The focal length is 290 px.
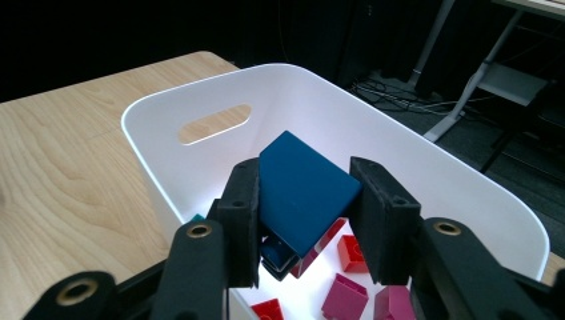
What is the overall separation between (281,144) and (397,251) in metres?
0.049

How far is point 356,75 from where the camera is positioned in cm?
180.1

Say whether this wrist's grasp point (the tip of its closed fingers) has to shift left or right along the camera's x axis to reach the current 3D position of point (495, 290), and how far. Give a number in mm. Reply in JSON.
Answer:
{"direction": "right", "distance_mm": 28}

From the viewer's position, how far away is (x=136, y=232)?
30.0cm

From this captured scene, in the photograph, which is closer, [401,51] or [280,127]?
[280,127]

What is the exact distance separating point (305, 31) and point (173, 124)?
4.497ft

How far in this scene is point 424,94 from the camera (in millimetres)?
1904

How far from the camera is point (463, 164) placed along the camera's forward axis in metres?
0.206

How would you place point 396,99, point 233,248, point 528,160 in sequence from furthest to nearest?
1. point 396,99
2. point 528,160
3. point 233,248

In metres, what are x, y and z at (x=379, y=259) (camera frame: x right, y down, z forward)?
(0.026, 0.026, 0.076)

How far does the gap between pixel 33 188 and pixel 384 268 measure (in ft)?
1.297

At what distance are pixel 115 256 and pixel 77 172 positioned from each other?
0.135m

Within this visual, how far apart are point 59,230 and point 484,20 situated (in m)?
2.006

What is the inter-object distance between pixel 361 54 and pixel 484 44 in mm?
672

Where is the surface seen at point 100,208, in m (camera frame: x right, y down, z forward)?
(-0.199, 0.053, 0.316)

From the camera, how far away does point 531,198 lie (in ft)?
4.434

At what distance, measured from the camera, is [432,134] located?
1.580 m

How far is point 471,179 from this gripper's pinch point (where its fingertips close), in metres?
0.157

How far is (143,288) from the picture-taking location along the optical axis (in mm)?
62

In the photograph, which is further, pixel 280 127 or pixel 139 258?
pixel 280 127

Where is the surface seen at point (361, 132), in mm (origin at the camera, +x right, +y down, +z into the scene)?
(73, -25, 264)

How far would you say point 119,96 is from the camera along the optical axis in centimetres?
46.8

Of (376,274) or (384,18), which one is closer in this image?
(376,274)

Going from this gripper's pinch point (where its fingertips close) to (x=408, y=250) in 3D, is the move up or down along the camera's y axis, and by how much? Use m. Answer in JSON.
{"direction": "down", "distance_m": 0.016}

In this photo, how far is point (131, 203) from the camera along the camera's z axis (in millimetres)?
325

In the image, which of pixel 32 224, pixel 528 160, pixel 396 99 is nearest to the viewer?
pixel 32 224

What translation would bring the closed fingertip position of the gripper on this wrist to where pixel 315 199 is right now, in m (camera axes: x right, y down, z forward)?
(0.001, 0.005, -0.024)
